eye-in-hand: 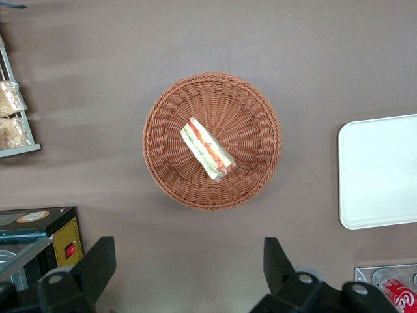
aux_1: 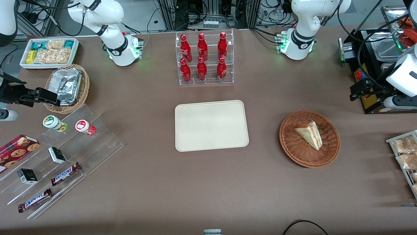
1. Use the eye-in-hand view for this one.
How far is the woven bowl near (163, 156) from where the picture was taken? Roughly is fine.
~57 cm.
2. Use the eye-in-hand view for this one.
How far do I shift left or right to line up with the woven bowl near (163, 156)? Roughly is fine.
Left 9 cm.
